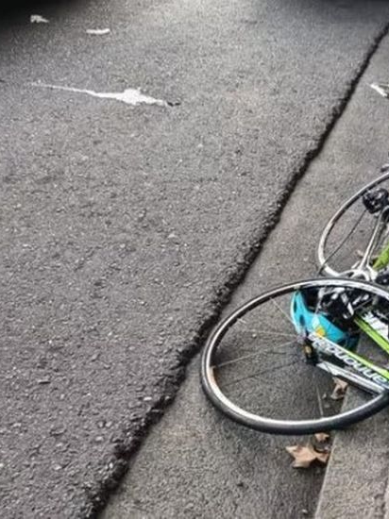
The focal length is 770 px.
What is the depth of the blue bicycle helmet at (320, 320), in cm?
294.7
